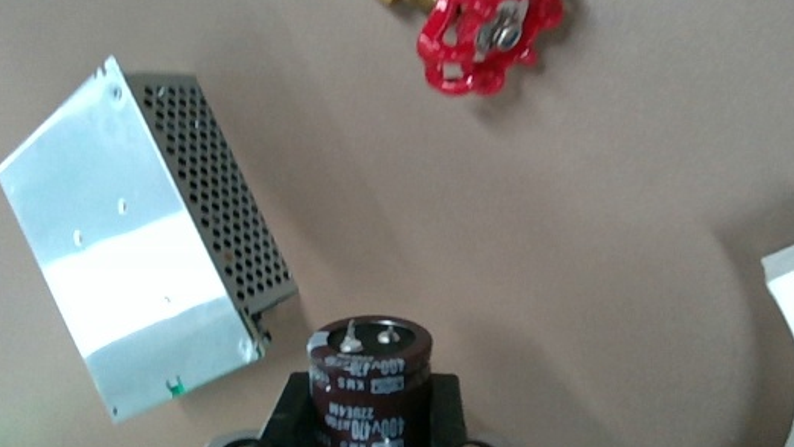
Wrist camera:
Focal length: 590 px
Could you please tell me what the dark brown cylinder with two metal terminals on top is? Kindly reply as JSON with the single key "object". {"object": "electrolytic capacitor"}
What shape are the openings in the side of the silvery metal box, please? Small and round
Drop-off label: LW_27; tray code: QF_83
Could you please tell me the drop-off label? LW_27
Camera distance of the dark brown capacitor near 369,418? [inches] About 5.3 inches
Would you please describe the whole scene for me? Several hardware parts are spread over a plain beige surface, including a silvery metal box with a perforated side and a bright red valve handle near the top. At the bottom, a dark brown cylindrical component sits by the black gripper, and part of a white object shows at the right edge.
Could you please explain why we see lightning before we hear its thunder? Light travels much faster through air than sound does, so the flash reaches us first.
